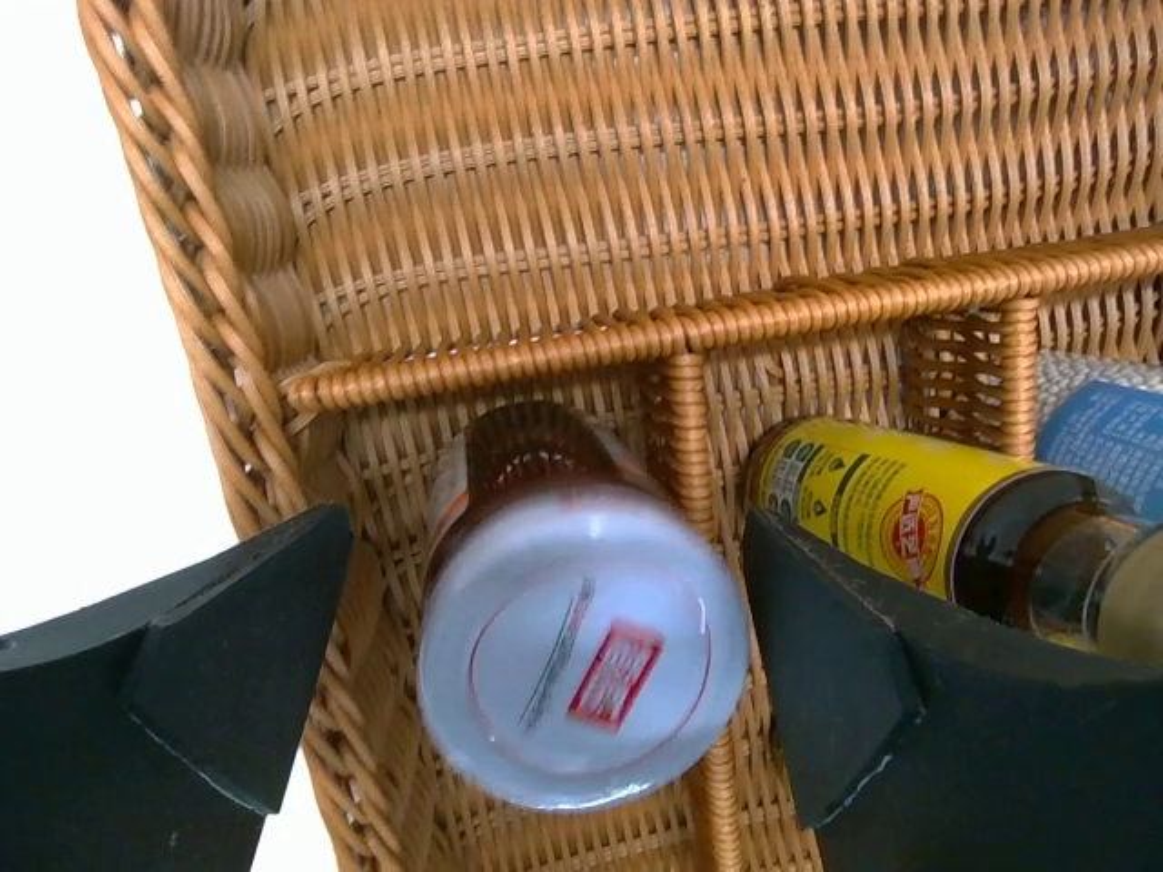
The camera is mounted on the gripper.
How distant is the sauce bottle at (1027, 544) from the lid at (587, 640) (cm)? about 7.5 cm
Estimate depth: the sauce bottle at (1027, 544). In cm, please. about 11.6 cm
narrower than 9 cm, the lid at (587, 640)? yes
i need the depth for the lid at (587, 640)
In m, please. about 0.127 m
